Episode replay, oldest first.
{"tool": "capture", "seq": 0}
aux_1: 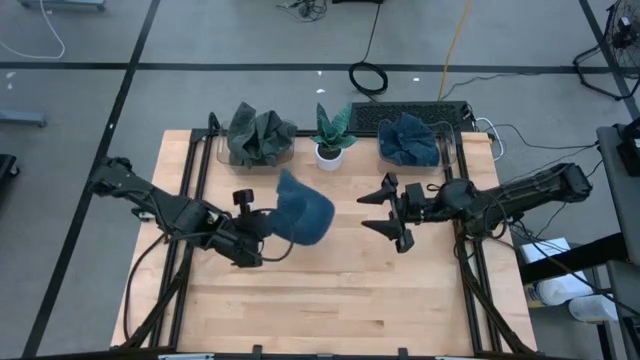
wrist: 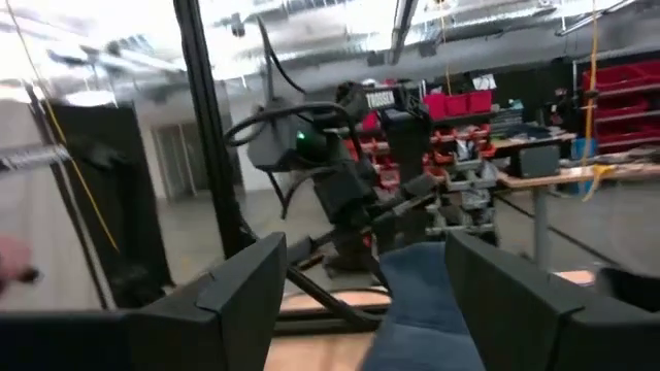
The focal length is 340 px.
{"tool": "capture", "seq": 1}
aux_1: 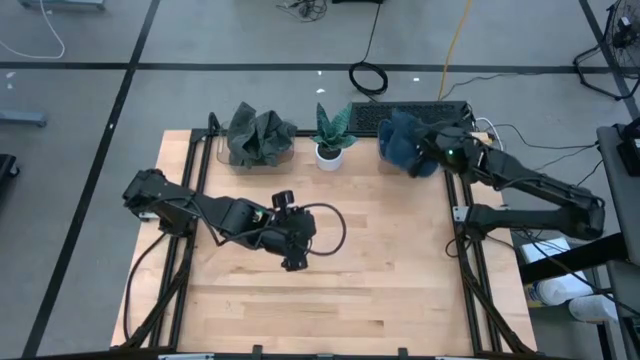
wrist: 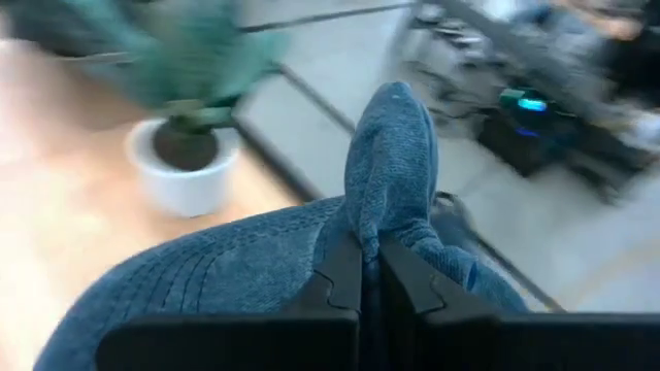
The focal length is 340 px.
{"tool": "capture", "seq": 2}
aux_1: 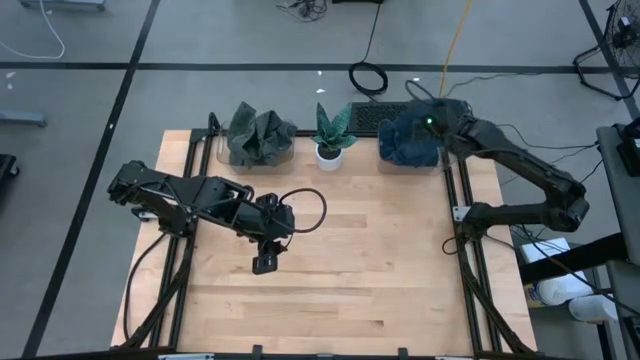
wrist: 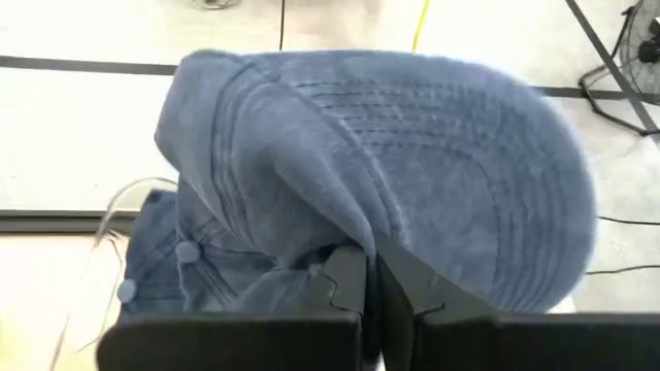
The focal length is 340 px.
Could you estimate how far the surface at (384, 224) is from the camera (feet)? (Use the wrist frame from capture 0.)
1.1 feet
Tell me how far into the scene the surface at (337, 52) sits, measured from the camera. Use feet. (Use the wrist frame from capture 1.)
8.0 feet
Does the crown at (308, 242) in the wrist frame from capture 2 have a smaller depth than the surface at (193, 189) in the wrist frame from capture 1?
Yep
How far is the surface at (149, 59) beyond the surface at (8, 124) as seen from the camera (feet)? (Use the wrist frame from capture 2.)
0.9 feet
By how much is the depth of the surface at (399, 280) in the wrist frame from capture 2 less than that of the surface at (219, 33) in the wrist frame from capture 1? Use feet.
0.6 feet
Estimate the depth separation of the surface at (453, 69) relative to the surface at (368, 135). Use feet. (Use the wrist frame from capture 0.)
8.1 feet
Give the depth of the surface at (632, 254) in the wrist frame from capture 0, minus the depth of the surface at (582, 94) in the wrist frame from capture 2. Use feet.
2.4 feet
